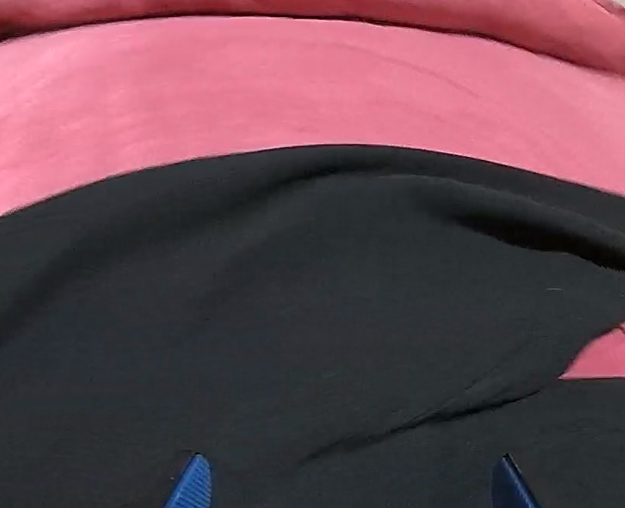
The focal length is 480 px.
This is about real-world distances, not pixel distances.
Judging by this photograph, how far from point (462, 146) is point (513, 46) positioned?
0.639m

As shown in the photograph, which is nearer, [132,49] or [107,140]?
[107,140]

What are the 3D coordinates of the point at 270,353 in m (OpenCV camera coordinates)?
(-0.017, 0.041, 0.192)

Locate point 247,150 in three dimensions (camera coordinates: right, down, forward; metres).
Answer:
(-0.049, -0.078, 0.351)

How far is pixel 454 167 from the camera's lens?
12.31 inches

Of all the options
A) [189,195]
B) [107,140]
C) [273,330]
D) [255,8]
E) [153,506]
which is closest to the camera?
[153,506]

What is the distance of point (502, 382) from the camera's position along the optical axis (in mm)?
193

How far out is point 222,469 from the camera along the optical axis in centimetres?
15.9

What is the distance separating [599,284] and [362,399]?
204 mm

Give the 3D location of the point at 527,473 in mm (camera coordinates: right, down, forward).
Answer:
(48, 48, 90)

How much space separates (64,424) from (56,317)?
2.43 inches

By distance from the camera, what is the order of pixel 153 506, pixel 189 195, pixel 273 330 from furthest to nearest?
pixel 189 195
pixel 273 330
pixel 153 506

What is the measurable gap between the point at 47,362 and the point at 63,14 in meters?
0.602

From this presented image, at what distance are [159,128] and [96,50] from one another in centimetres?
24.5

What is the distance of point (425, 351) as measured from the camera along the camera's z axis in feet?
0.643

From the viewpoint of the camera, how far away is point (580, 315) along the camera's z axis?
0.824 feet

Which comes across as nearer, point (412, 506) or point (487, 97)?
point (412, 506)

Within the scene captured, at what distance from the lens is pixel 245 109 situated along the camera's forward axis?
404mm

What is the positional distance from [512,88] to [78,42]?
58.7cm

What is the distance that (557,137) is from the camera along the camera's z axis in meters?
0.504

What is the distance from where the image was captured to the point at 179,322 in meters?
0.204

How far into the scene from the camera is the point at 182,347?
0.191 m

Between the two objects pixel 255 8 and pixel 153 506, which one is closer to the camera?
pixel 153 506
